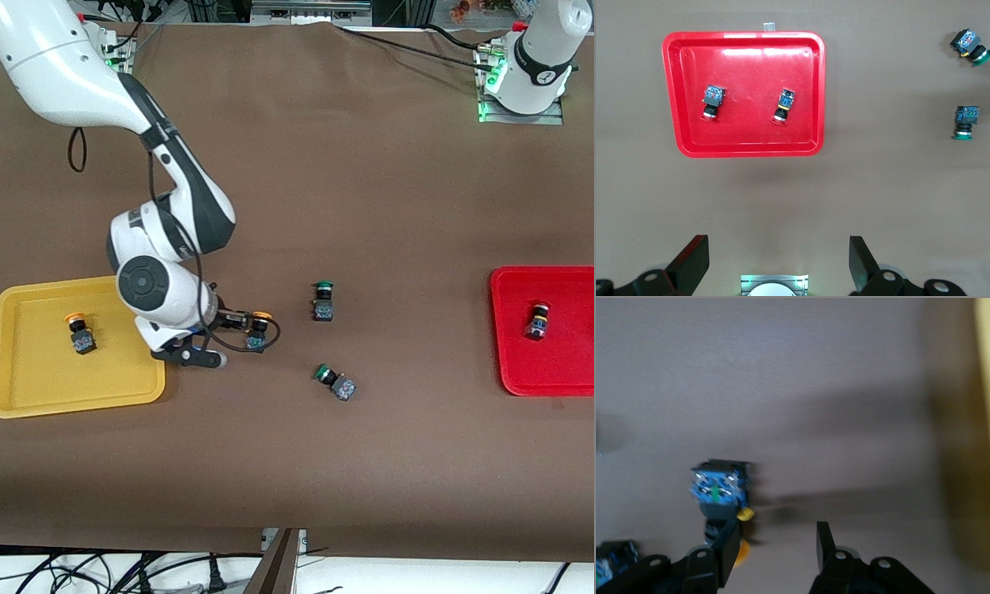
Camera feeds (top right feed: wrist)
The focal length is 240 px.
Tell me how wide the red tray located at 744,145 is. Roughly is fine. 13 inches or so.
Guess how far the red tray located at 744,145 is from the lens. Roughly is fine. I'd say 22 inches.
